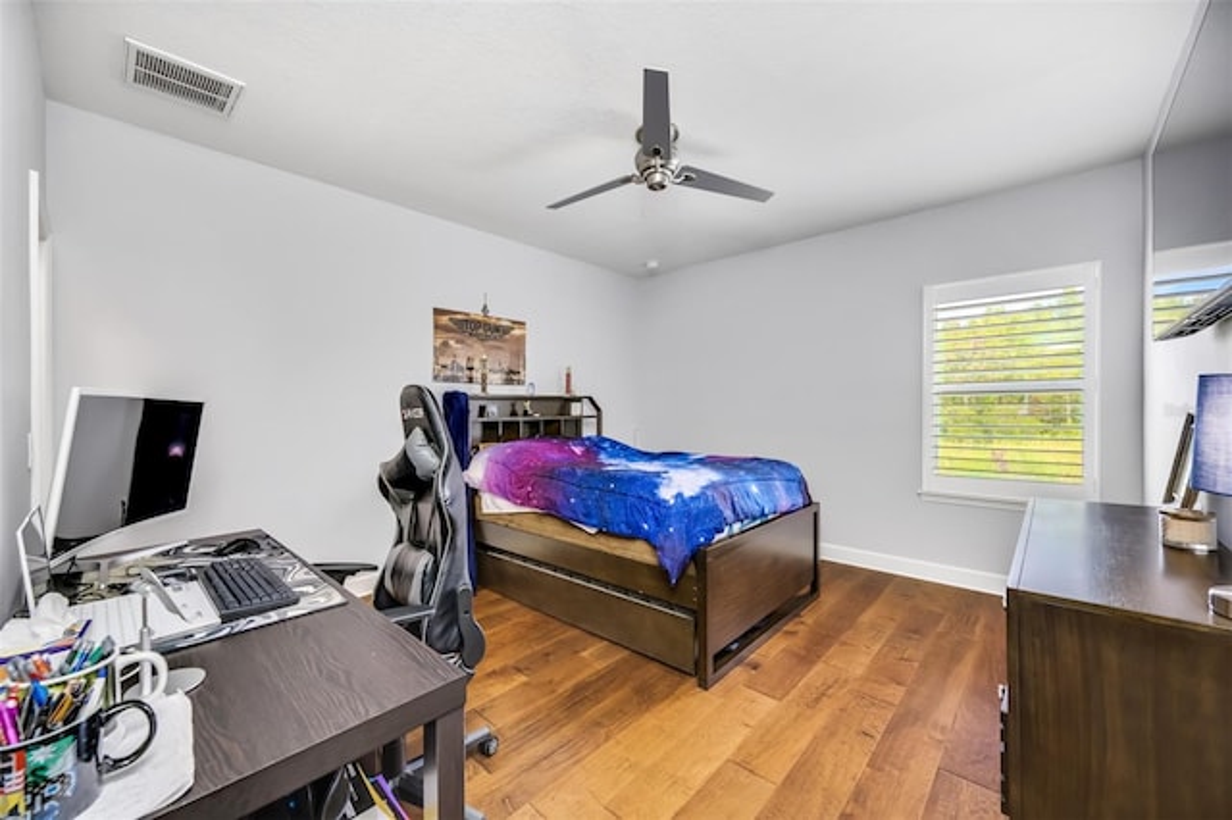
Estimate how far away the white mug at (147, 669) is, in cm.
71.3
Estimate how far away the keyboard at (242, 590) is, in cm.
128.1
